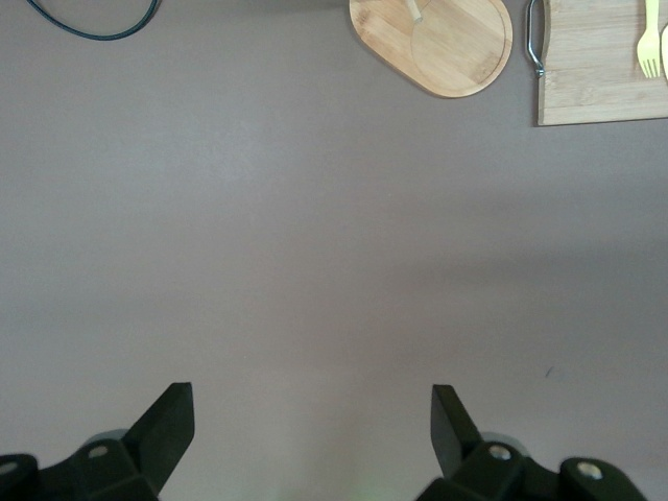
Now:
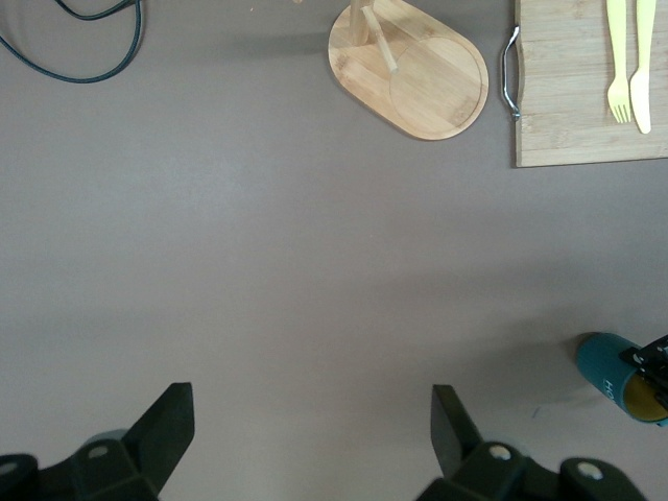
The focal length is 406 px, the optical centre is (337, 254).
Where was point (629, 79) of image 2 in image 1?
[661, 32]
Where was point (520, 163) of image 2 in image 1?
[542, 121]
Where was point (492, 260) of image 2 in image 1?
[510, 220]
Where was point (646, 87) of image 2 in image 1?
out of view
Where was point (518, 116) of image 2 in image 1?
[542, 72]
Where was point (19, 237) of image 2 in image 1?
[47, 195]
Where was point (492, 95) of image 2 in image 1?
[515, 50]
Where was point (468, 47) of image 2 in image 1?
[492, 0]
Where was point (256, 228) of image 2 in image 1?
[276, 186]
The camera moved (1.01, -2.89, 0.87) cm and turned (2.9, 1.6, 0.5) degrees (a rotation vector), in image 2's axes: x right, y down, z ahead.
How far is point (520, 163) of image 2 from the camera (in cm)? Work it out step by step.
Match in image 1: (542, 121)
Lens distortion: small
Without the rotation = (542, 121) rotated by (-2.9, -1.6, -0.5) degrees = (524, 143)
Shift in y = 143 - 163 = -20 px
Pixels from centre = 143 - 254 = -111 px
Depth = (focal length * move down - pixels from centre * move ahead) / shift = (406 * (-2.89) - (-111) * 0.87) / (-20) = (-1173.34 - (-96.57)) / (-20) = -1076.77 / (-20) = 53.8 cm
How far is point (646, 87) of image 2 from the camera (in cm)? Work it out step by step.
Match in image 1: out of view, so can't triangulate
Estimated depth ~ 50.9 cm
